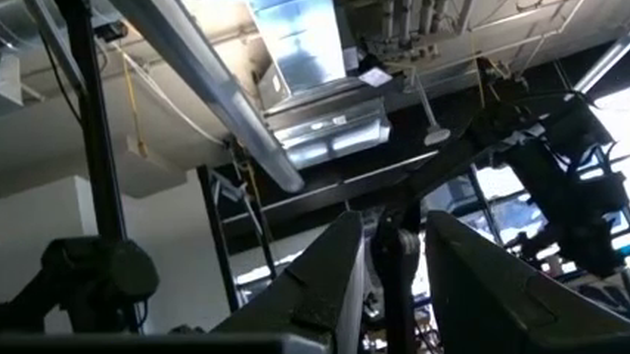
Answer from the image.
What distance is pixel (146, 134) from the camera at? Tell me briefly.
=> Around 11.3 ft.
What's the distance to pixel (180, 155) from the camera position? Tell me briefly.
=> Depth: 12.5 ft.
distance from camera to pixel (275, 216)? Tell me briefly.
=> 13.8 ft, roughly.
